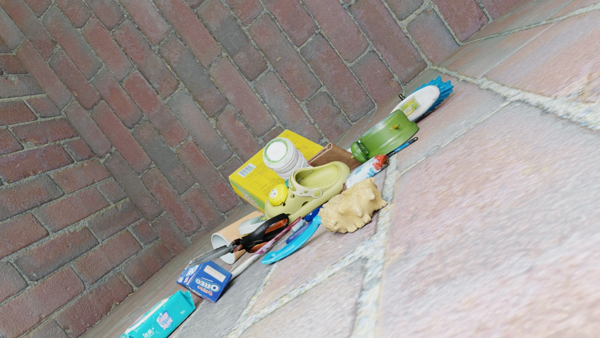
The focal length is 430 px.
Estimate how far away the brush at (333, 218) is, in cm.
58.3
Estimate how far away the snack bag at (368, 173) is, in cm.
74.5
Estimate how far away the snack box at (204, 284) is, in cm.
78.6
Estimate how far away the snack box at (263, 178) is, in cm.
105.6
